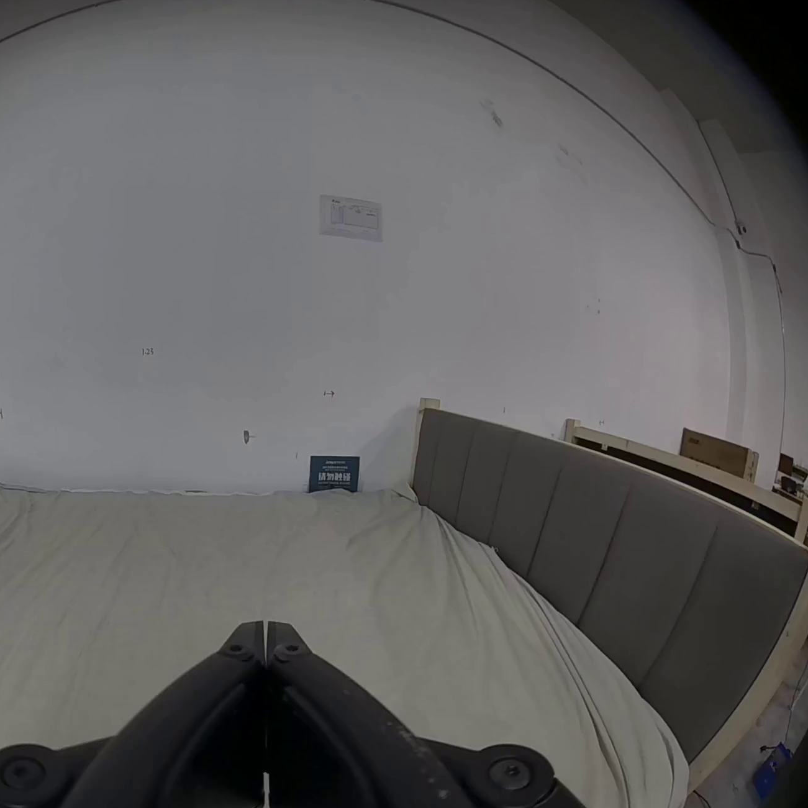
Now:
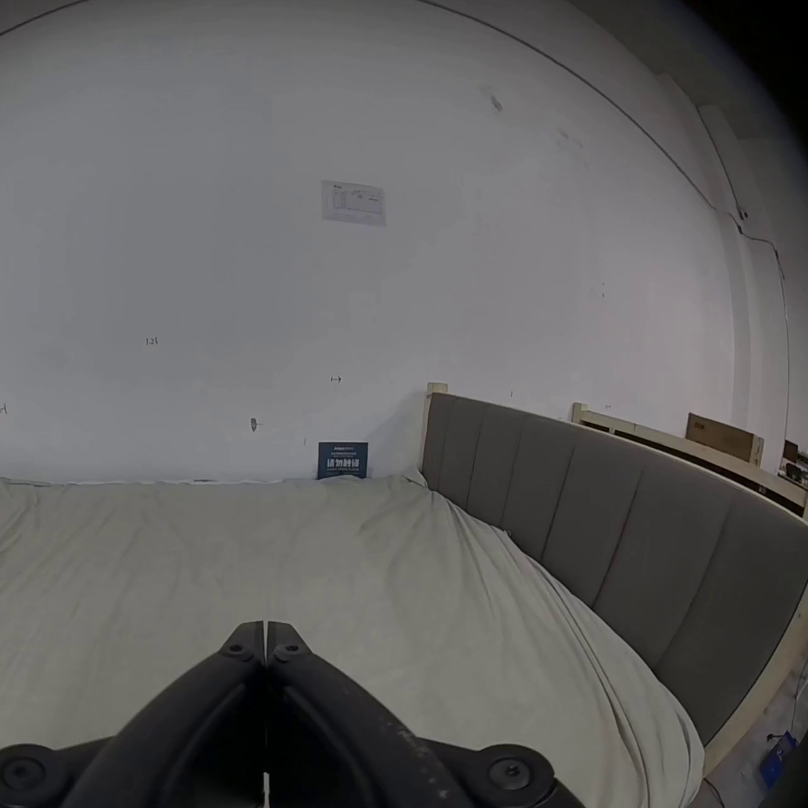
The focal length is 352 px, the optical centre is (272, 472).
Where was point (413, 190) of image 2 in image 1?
[410, 206]
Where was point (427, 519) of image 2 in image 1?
[415, 534]
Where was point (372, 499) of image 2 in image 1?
[361, 513]
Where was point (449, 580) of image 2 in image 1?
[435, 595]
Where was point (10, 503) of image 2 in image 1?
[3, 508]
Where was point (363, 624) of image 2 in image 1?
[347, 637]
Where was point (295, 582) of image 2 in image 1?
[281, 594]
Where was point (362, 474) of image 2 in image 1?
[353, 488]
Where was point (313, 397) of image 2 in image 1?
[305, 411]
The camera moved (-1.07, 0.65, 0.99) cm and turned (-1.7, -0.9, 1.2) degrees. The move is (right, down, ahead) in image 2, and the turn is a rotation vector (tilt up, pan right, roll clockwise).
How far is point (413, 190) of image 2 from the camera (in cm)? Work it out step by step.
Match in image 1: (410, 206)
Lens distortion: too large to triangulate
Estimated depth ≈ 94.1 cm
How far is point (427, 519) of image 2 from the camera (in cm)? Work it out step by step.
Match in image 1: (415, 534)
Lens distortion: too large to triangulate
Estimated depth ≈ 79.8 cm
